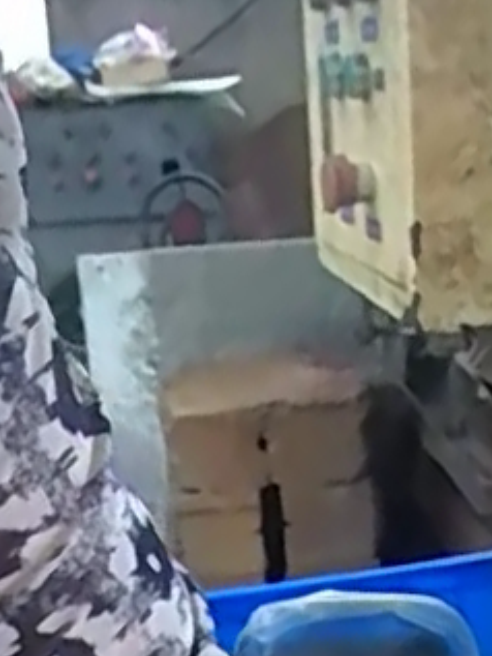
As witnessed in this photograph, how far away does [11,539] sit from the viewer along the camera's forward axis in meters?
0.230

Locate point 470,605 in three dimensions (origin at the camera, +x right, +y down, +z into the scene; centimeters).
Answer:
(21.0, 26.0, 108.7)

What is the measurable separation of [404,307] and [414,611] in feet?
1.200

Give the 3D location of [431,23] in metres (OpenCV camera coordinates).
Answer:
(0.110, -0.177, 0.718)

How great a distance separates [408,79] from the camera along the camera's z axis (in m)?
0.734

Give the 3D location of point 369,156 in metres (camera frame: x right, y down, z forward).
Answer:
(0.085, -0.116, 0.828)

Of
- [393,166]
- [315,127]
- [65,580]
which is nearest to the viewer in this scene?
[65,580]

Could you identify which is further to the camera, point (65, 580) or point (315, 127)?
point (315, 127)

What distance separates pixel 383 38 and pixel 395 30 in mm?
30

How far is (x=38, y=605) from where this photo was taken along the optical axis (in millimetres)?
234

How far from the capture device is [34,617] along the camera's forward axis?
0.766 feet

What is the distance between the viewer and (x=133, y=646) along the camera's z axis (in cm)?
25.2

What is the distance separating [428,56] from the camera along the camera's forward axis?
72.1 centimetres

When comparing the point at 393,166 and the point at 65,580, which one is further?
the point at 393,166

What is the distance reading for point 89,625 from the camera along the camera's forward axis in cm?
24.3

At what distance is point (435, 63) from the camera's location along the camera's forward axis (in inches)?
28.40

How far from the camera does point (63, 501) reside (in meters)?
0.240

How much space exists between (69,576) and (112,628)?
17 millimetres

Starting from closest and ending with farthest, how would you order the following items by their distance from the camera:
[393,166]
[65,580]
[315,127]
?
[65,580] → [393,166] → [315,127]

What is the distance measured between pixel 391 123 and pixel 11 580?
58.5cm

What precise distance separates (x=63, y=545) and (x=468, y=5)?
570mm

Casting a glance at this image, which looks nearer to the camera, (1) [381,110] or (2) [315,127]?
(1) [381,110]

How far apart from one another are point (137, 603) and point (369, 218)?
2.050 ft
